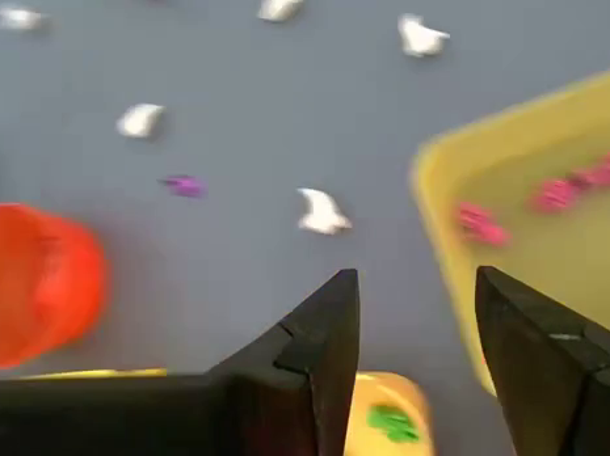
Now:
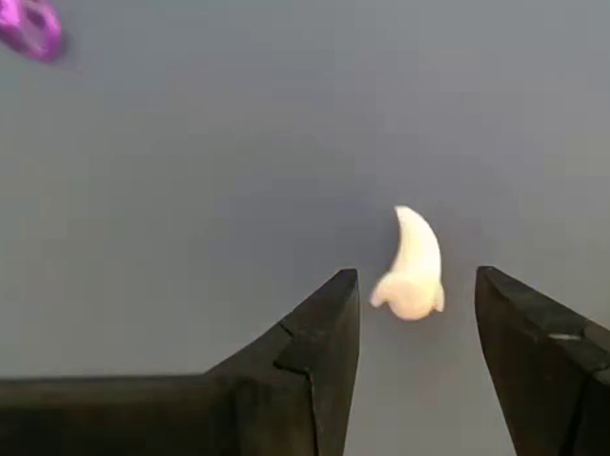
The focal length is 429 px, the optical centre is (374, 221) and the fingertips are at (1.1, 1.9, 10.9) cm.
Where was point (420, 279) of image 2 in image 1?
[325, 213]
